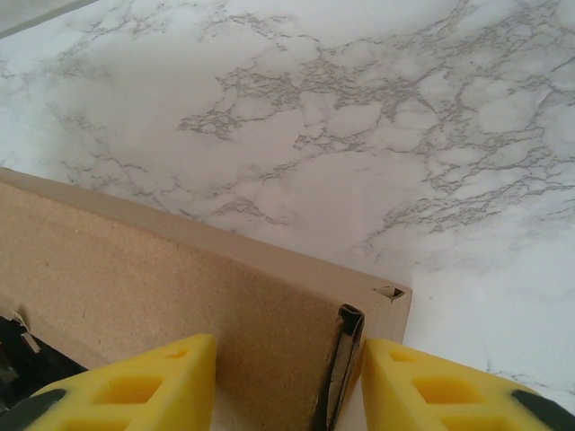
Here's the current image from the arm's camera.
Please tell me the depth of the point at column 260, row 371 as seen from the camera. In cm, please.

Close to 8.8cm.

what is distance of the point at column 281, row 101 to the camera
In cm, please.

Estimated at 27.8cm.

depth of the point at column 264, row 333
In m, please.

0.088m or so.

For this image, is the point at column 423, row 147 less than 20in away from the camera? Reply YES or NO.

YES.

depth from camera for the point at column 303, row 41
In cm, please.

It's 27.9cm away.

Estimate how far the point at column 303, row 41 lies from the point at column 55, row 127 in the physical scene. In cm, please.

roughly 29.4cm

